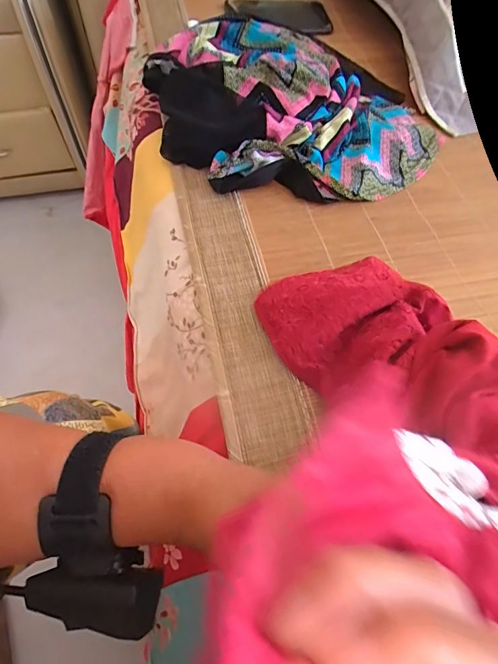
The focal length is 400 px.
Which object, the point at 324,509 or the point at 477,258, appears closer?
the point at 324,509

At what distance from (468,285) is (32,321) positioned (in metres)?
1.034

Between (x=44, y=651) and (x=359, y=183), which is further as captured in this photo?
(x=44, y=651)

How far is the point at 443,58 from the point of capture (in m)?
0.444

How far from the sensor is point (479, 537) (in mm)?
134

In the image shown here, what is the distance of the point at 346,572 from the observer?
4.19 inches

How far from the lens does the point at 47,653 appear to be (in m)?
0.545

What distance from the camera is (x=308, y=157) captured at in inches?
15.57

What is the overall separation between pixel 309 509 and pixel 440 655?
0.045 m

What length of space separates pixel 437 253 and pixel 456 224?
5.3cm

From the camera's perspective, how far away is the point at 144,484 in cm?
19.6

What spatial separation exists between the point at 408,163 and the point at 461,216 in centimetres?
7.7

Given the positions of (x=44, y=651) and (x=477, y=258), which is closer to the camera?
(x=477, y=258)

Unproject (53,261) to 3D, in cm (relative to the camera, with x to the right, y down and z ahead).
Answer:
(-51.2, -18.4, 104.5)

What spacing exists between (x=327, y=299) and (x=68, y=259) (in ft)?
3.086

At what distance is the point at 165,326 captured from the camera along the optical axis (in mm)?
383

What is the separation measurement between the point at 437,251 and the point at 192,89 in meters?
0.300

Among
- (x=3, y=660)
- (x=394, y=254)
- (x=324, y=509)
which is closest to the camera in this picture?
(x=324, y=509)

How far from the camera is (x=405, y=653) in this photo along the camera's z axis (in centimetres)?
8.9

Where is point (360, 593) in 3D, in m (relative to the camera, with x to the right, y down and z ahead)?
(0.028, 0.067, 0.102)

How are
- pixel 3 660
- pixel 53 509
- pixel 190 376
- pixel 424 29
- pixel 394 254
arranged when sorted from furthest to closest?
pixel 3 660
pixel 424 29
pixel 394 254
pixel 190 376
pixel 53 509

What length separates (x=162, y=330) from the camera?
0.393 m

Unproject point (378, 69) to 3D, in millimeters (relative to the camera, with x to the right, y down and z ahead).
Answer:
(195, -395, 599)
